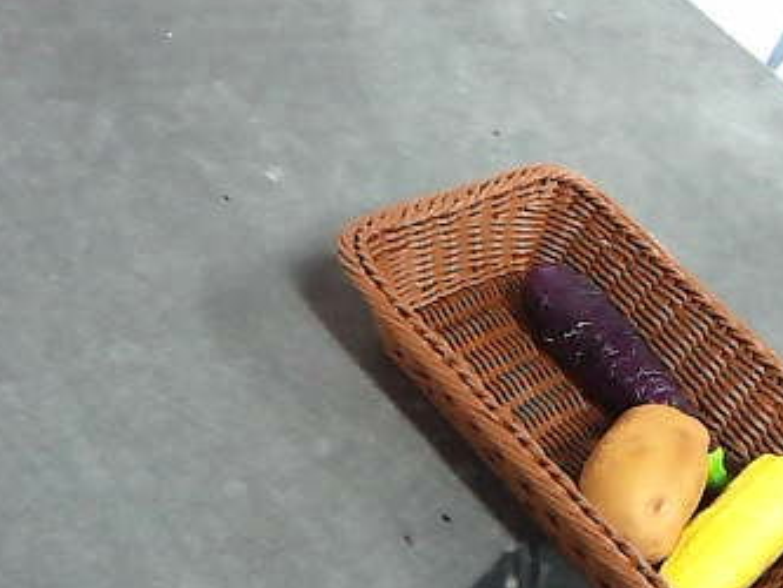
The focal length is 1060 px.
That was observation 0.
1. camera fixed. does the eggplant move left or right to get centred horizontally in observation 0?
left
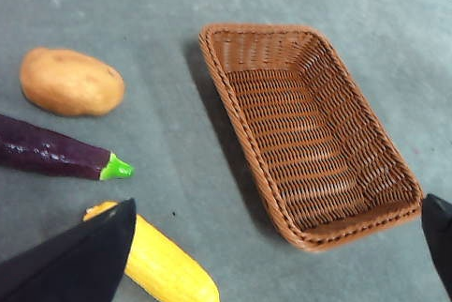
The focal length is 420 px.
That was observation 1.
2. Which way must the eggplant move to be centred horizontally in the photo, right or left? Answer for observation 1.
right
